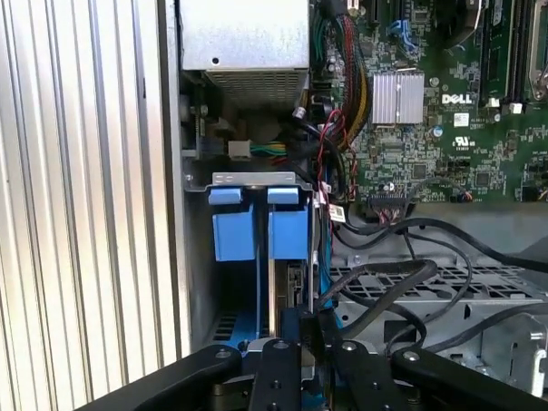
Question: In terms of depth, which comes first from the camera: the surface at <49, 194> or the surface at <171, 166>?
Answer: the surface at <171, 166>

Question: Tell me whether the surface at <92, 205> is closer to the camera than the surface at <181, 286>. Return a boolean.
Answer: false

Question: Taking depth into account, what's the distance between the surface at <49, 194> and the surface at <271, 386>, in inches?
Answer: around 13.4 inches

